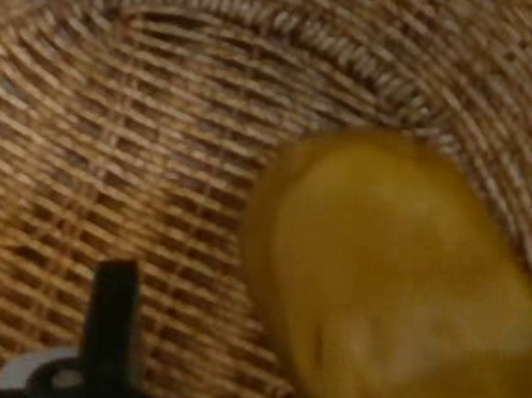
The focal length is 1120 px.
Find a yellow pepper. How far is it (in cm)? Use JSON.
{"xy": [408, 302], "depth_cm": 22.1}
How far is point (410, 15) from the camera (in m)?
0.268
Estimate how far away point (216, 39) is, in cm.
28.6
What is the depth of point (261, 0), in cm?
28.3
